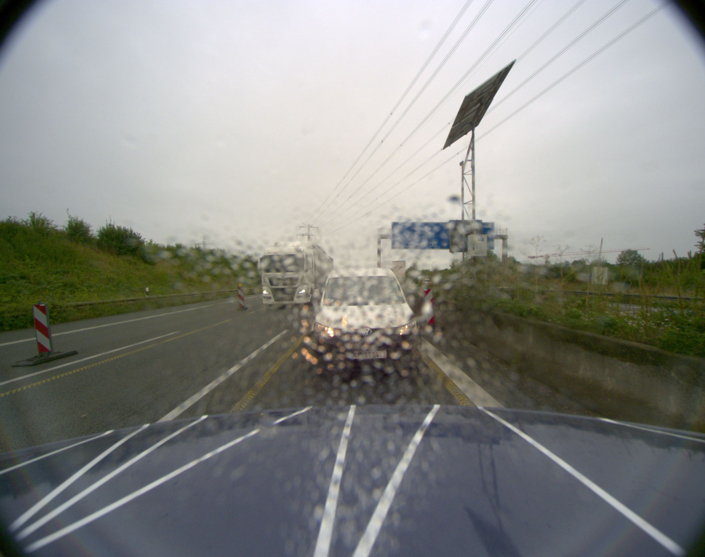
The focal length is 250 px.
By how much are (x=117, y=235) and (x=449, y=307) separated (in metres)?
31.2

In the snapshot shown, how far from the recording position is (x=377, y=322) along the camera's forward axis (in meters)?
3.89

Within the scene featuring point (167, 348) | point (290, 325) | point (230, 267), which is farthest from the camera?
point (230, 267)

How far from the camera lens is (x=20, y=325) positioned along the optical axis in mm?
9239

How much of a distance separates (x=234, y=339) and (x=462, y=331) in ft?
20.5

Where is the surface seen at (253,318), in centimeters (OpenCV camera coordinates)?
(-456, 167, 1117)

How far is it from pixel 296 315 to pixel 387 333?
29.9 feet

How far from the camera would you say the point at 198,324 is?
10029 millimetres

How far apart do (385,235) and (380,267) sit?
5.07 meters

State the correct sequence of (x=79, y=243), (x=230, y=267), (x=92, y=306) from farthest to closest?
1. (x=230, y=267)
2. (x=79, y=243)
3. (x=92, y=306)

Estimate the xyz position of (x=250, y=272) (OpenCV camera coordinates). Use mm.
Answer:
(-19004, -1558, 45679)

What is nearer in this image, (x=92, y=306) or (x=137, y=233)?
(x=92, y=306)

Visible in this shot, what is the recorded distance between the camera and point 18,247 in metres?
15.7

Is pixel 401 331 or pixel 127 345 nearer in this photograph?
pixel 401 331

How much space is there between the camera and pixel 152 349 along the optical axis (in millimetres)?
6356

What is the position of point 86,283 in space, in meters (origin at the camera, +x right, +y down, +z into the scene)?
(-18.30, 0.13, 16.94)

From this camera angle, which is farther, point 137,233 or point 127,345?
point 137,233

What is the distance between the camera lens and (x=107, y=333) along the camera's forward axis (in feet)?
28.8

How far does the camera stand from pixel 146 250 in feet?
91.1

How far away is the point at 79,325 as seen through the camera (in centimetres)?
1035

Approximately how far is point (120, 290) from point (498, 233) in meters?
46.4

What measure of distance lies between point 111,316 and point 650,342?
1869 centimetres

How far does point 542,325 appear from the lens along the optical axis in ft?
13.4
